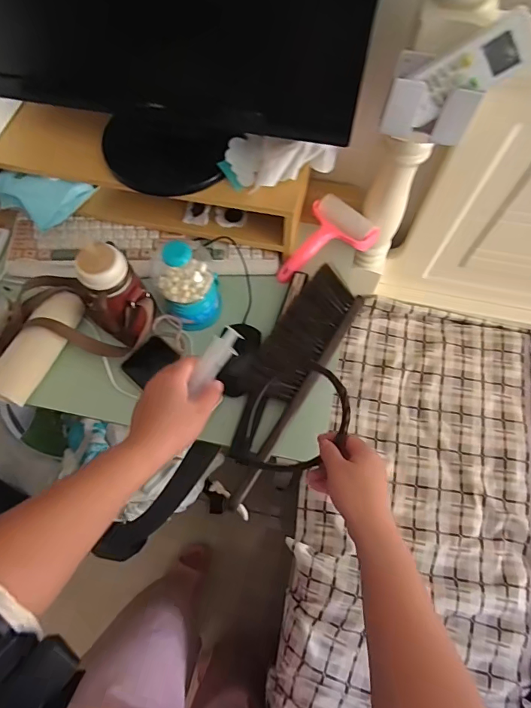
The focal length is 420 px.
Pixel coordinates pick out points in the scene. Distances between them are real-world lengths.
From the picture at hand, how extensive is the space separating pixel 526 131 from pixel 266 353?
1.832ft

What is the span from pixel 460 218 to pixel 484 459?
0.431 meters

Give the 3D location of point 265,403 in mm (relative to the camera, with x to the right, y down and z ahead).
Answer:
(1, 71, 598)

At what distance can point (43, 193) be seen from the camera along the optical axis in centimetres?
61.4

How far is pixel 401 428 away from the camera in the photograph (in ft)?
2.592

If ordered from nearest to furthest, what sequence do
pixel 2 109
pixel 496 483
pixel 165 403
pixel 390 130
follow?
1. pixel 165 403
2. pixel 390 130
3. pixel 2 109
4. pixel 496 483

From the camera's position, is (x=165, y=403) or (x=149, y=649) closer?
(x=165, y=403)

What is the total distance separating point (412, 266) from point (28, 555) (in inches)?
29.74

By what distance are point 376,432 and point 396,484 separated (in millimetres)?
97

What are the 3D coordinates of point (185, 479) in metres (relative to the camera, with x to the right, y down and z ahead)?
(-0.132, 0.208, 0.693)

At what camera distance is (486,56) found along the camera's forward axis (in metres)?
0.411

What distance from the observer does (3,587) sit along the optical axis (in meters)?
0.278

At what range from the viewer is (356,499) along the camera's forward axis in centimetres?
38.6

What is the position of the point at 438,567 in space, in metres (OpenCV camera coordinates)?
(0.294, 0.362, 0.712)

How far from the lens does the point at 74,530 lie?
32.6 cm

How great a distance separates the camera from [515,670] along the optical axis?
0.649 meters

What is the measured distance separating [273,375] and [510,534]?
0.521m

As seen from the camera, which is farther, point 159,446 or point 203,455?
point 203,455

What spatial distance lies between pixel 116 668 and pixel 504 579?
608mm

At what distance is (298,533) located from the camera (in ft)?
2.475

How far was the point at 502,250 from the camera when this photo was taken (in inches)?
31.36

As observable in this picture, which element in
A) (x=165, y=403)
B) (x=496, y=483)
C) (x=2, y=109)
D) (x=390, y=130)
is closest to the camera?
(x=165, y=403)

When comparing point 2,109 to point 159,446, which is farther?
point 2,109
